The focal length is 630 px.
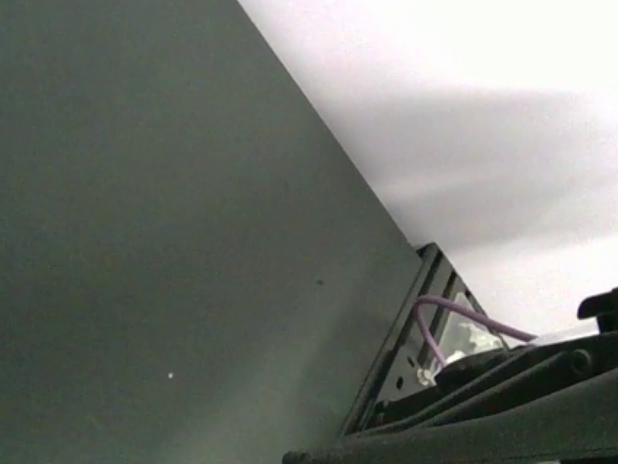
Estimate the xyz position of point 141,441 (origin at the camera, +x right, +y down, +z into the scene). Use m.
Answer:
(-0.089, 0.112, 0.332)

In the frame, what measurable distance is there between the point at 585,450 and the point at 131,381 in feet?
0.931

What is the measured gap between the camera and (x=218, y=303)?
0.429 m

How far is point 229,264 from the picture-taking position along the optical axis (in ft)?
1.495

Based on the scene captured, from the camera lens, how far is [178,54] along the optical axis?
53.5cm

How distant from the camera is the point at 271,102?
616 millimetres

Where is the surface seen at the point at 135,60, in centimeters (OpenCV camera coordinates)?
(-13.1, -12.9, 48.8)

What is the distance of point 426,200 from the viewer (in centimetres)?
72.6

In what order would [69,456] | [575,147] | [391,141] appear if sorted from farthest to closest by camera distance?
[391,141] > [575,147] > [69,456]

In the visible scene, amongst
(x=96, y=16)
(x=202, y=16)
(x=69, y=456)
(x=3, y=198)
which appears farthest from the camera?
(x=202, y=16)

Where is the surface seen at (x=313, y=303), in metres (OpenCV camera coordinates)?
(0.004, 0.058, 0.512)

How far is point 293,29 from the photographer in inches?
27.58

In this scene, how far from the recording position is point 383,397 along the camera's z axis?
1.665 feet

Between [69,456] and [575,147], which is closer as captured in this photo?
[69,456]

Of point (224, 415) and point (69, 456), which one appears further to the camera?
point (224, 415)

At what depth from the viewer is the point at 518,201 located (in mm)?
691

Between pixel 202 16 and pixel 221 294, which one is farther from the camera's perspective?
pixel 202 16

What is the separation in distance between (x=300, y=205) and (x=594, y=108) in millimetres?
311

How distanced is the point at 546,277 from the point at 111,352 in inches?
20.80

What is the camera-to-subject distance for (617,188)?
64.9cm

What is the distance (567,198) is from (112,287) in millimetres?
497

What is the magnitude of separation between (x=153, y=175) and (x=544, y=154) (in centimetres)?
41.8

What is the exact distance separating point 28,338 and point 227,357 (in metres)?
0.133
